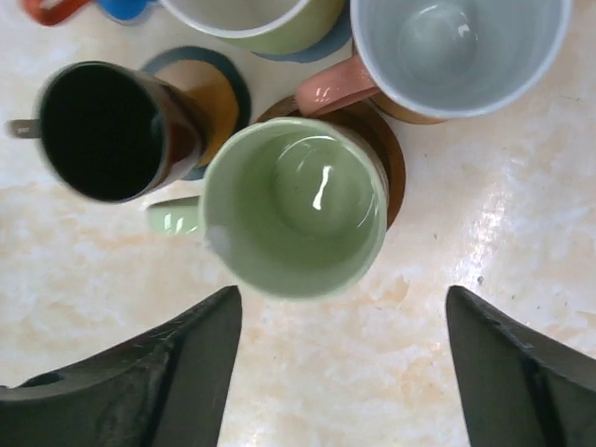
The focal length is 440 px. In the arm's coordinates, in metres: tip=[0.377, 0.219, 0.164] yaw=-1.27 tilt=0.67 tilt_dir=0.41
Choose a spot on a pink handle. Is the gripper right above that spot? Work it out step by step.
Pink handle: pixel (341, 86)
Where the gripper would land: (357, 247)
Gap right in the picture ≈ -0.007 m
Gap up in the picture ≈ 0.074 m
Picture right, in the arm's axes = (cos(yaw), sin(yaw)) = (cos(-1.27), sin(-1.27)) = (0.296, -0.955)
Picture up, in the arm's axes = (-sin(yaw), cos(yaw)) = (0.955, 0.296)
Move = gap right · picture right + gap up · picture up = -0.007 · (0.296, -0.955) + 0.074 · (0.955, 0.296) = (0.069, 0.029) m
New position = tip + move = (0.377, 0.219) + (0.069, 0.029) = (0.446, 0.248) m
Distance to move = √(0.069² + 0.029²) = 0.075 m
Lined up (within 0.02 m)? 0.075 ≥ 0.02, so no
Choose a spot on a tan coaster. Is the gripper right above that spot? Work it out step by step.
Tan coaster: pixel (356, 116)
Where the gripper would land: (357, 247)
Gap right in the picture ≈ -0.006 m
Gap up in the picture ≈ 0.067 m
Picture right, in the arm's axes = (cos(yaw), sin(yaw)) = (cos(-1.27), sin(-1.27)) = (0.296, -0.955)
Picture up, in the arm's axes = (-sin(yaw), cos(yaw)) = (0.955, 0.296)
Move = gap right · picture right + gap up · picture up = -0.006 · (0.296, -0.955) + 0.067 · (0.955, 0.296) = (0.062, 0.026) m
New position = tip + move = (0.377, 0.219) + (0.062, 0.026) = (0.439, 0.245) m
Distance to move = √(0.062² + 0.026²) = 0.067 m
Lined up (within 0.02 m)? 0.067 ≥ 0.02, so no
